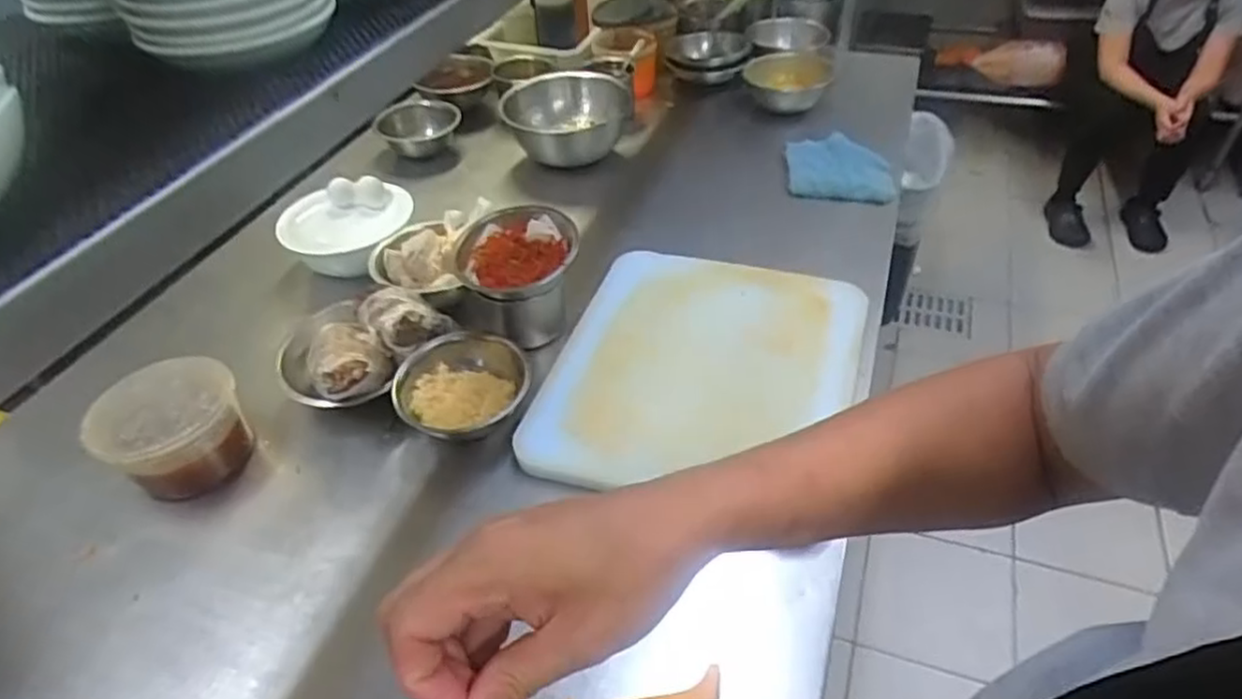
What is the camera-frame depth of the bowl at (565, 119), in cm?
126.9
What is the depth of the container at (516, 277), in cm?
91.9
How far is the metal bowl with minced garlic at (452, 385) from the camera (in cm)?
82.6
